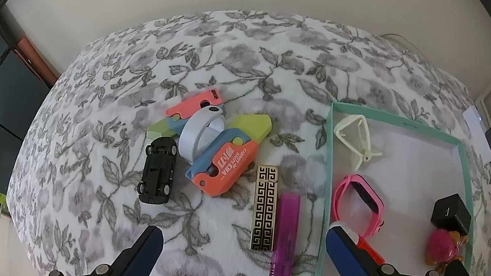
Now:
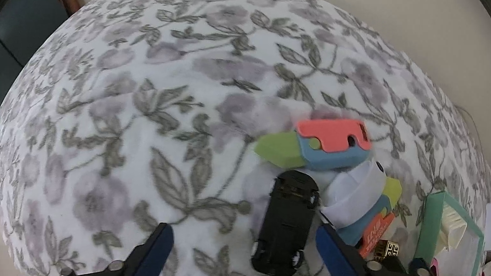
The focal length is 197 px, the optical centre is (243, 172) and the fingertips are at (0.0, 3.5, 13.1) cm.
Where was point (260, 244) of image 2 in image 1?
[143, 185]
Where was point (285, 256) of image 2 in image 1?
[154, 188]
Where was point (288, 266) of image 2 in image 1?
[158, 195]
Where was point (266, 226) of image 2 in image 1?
[144, 173]
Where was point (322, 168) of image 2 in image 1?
[179, 129]
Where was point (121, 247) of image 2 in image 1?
[91, 217]
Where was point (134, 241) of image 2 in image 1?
[96, 210]
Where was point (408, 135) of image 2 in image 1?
[288, 77]
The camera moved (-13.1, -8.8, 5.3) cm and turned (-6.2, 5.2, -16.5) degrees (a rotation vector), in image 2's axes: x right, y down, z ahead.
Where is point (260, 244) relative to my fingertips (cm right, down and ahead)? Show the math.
Same point in image 1: (143, 185)
Lens distortion: too large to triangulate
Estimated depth ≈ 12.2 cm
Right of the camera ≈ 1.1 cm
Down from the camera ≈ 4.8 cm
From the fingertips = (right, down, depth) - fingertips = (1.1, 4.8, 12.2) - (0.0, 3.5, 13.1) = (1.1, 1.3, -0.9) cm
Between the fingers? maybe
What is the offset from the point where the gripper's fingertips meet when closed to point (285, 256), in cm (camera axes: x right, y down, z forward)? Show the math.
Same point in image 1: (154, 188)
Lens distortion: too large to triangulate
Estimated depth ≈ 12.0 cm
Right of the camera ≈ 2.8 cm
Down from the camera ≈ 5.6 cm
From the fingertips = (right, down, depth) - fingertips = (2.8, 5.6, 12.0) - (0.0, 3.5, 13.1) = (2.8, 2.1, -1.1) cm
Between the fingers? maybe
